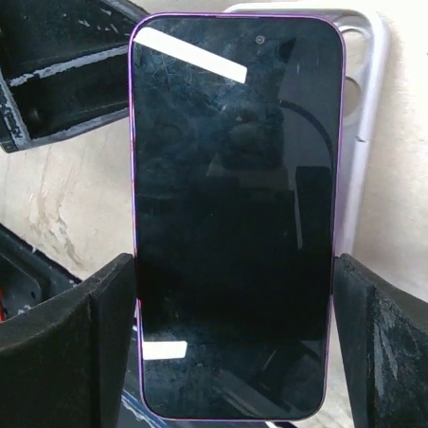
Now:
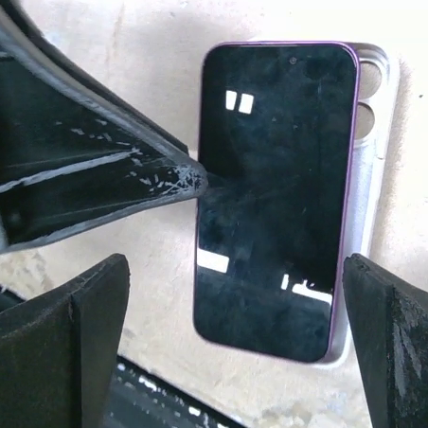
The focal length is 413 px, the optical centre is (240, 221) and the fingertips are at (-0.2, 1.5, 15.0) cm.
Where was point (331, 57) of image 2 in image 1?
[310, 36]
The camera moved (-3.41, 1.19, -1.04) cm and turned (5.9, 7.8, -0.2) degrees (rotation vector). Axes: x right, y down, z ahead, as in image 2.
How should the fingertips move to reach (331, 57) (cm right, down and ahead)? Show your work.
Same point in image 1: (310, 36)
Lens distortion: small
Corrected for the turn = (310, 36) rotated by (-5.9, -7.8, 0.2) degrees = (252, 87)
Disparity in x = 252 − 331 = -79 px
Pixels from centre = 252 − 240 = 12 px
Depth = (focal length × move right − pixels from centre × move ahead) ÷ disparity = (413 × (-3.41) − 12 × (-1.04)) ÷ (-79) = (-1408.33 − (-12.48)) ÷ (-79) = -1395.85 ÷ (-79) = 17.7 cm
Right of the camera = (x − centre x) × depth ÷ focal length = (331 − 240) × 17.7 ÷ 413 = 3.9 cm
Down from the camera = (y − centre y) × depth ÷ focal length = (57 − 221) × 17.7 ÷ 413 = -7.0 cm
Offset = (right, down, depth) − fingertips = (3.9, -7.0, 17.7) − (-0.2, 1.5, 15.0) = (4.1, -8.5, 2.7) cm
Is that point where the fingertips would close? no
